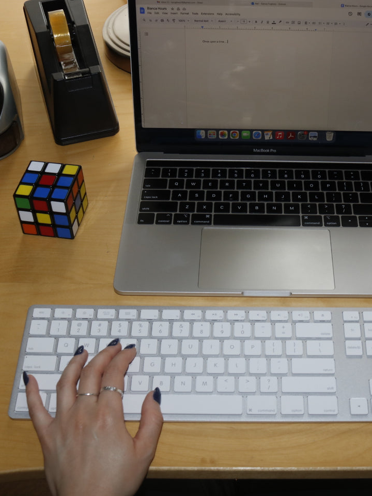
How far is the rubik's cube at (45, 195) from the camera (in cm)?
82.8
